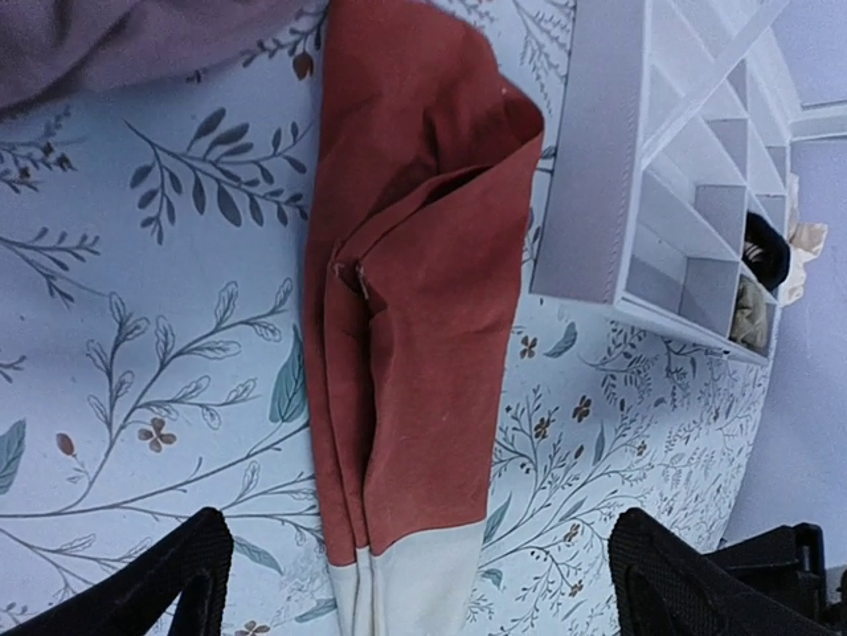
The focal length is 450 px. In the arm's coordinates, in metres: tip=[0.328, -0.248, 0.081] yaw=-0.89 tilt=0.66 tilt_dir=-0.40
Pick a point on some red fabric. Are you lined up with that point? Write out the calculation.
Red fabric: pixel (430, 139)
Going straight down, the gripper lands at: (301, 426)
Offset right in the image ≈ 0.048 m
Offset up in the image ≈ 0.104 m
Image right, in the arm's axes = (cos(yaw), sin(yaw)) = (cos(-0.89), sin(-0.89)) = (0.629, -0.777)
Image up, in the arm's axes = (-sin(yaw), cos(yaw)) = (0.777, 0.629)
Move = offset right × image right + offset up × image up = 0.048 × (0.629, -0.777) + 0.104 × (0.777, 0.629) = (0.111, 0.028) m
New position = tip + move = (0.328, -0.248) + (0.111, 0.028) = (0.439, -0.220) m
Distance to move = √(0.111² + 0.028²) = 0.114 m
Lined up (within 0.02 m)? 0.114 ≥ 0.02, so no
